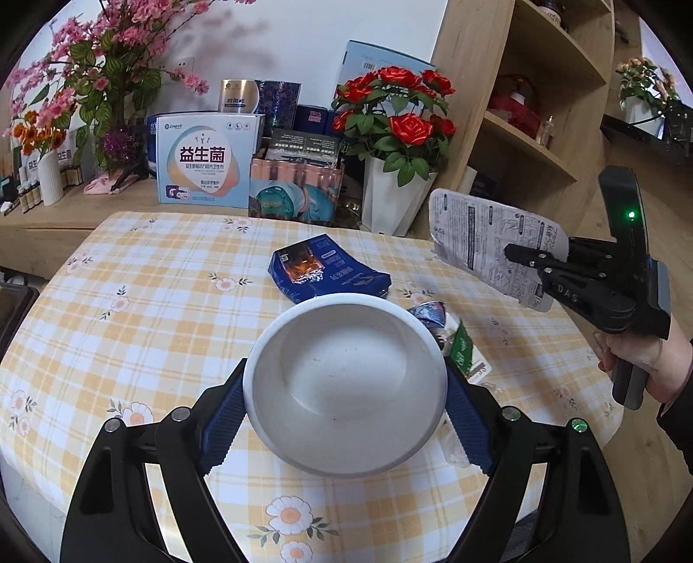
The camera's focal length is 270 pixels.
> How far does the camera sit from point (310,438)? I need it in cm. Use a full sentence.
From the lens, point (310,438) is about 11.2 cm away.
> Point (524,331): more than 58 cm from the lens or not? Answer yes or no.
no
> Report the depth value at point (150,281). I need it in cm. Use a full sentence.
From the look of it, point (150,281) is 32.4 cm from the camera.
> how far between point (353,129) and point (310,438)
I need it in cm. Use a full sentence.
The distance separating point (353,129) and point (310,438) is roughly 57.6 cm.
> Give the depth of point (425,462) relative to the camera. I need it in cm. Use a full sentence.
Point (425,462) sits 22.6 cm from the camera.
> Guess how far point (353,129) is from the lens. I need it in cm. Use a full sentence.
From the viewpoint of this photo, point (353,129) is 50.8 cm away.
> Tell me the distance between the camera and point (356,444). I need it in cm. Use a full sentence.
The photo places point (356,444) at a depth of 11.5 cm.
